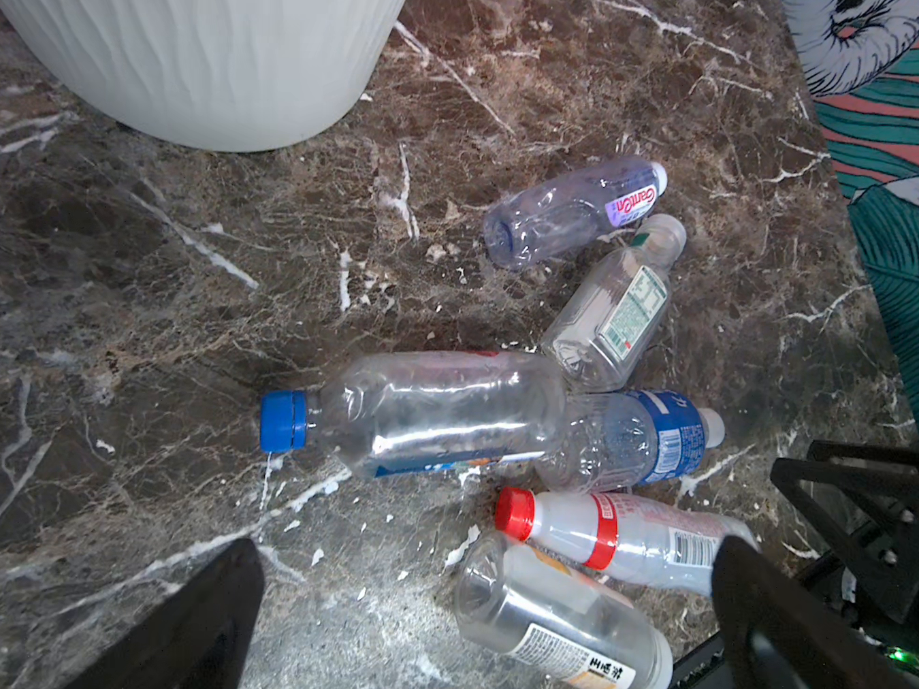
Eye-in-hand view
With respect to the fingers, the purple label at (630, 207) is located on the right.
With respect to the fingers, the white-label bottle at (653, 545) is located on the right.
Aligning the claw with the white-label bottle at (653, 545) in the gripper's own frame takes 4.7 in right and 7.6 in down.
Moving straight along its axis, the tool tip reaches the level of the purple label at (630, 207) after 12.0 in.
